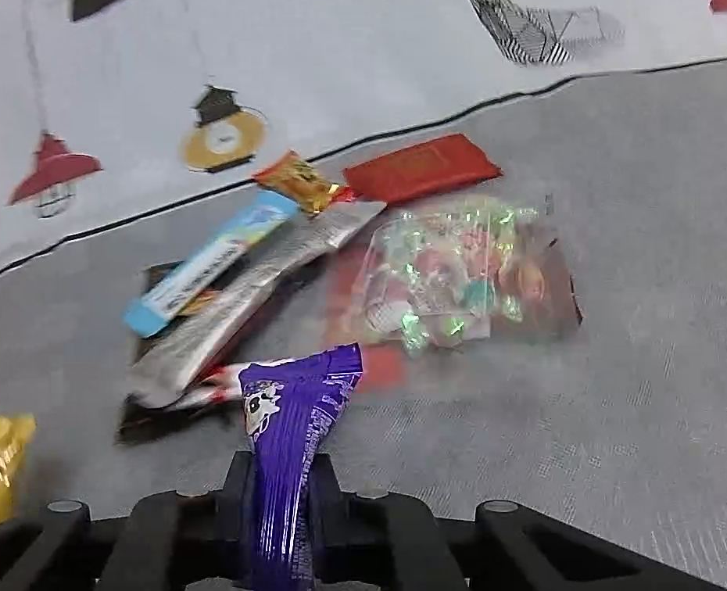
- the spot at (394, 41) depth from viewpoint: 405 millimeters
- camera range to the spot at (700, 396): 203 millimeters
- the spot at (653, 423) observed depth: 201 millimeters
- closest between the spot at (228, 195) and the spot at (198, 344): the spot at (198, 344)
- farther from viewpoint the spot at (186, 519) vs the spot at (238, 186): the spot at (238, 186)
